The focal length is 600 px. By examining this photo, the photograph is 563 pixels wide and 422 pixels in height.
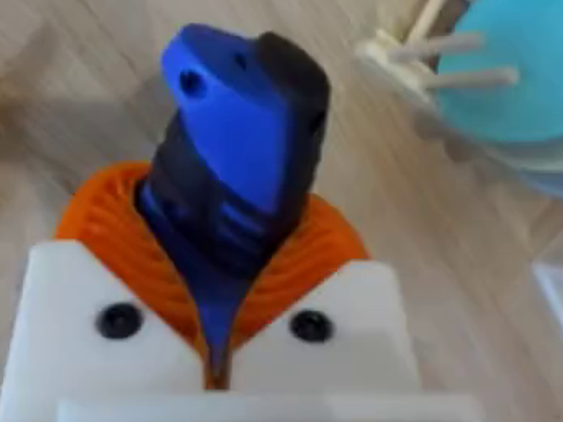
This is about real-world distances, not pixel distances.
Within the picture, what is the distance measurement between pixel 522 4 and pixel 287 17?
119mm

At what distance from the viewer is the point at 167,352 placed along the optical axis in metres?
0.126

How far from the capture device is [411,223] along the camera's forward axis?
1.172ft

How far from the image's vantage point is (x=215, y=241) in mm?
170

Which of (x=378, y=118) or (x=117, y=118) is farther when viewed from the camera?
(x=378, y=118)

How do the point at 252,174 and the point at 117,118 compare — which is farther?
the point at 117,118

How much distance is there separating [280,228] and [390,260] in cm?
19.7

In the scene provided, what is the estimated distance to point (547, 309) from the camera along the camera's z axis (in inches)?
16.16

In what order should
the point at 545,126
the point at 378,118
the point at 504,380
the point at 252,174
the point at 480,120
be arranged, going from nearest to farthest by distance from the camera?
the point at 252,174, the point at 545,126, the point at 480,120, the point at 378,118, the point at 504,380

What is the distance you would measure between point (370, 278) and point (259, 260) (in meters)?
0.037

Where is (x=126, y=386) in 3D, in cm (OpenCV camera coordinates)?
(-3.1, 3.5, 11.7)

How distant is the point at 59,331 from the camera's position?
0.127 meters

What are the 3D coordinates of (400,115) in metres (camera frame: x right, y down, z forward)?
(0.066, -0.054, 0.347)

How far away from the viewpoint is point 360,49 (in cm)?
32.8

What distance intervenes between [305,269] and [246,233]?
0.084 ft

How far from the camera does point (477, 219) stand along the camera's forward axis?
0.378 m

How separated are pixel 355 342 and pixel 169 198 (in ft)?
0.227

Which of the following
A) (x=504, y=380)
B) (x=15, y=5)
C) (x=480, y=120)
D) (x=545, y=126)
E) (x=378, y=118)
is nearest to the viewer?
(x=15, y=5)

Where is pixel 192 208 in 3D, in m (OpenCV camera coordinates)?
(-0.025, -0.001, 0.168)

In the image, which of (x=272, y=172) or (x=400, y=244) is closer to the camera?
(x=272, y=172)

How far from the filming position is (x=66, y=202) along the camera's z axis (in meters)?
0.269

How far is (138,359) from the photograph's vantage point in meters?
0.124

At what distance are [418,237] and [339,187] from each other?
6.0 centimetres
